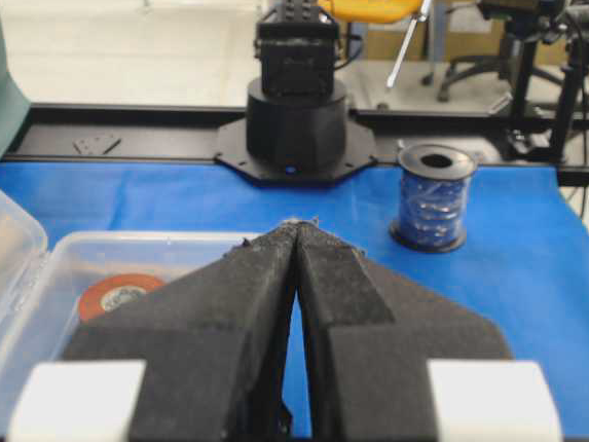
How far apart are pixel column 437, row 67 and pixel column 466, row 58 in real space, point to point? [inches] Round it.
Best guess: 5 in.
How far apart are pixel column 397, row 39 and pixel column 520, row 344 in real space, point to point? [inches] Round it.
Best guess: 108 in.
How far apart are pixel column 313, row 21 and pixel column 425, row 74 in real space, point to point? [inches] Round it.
Best guess: 99 in.
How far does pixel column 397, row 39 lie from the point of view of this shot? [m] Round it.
Close to 3.06 m.
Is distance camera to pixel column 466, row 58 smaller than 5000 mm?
yep
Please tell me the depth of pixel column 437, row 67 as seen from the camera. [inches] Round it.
122 in from the camera.
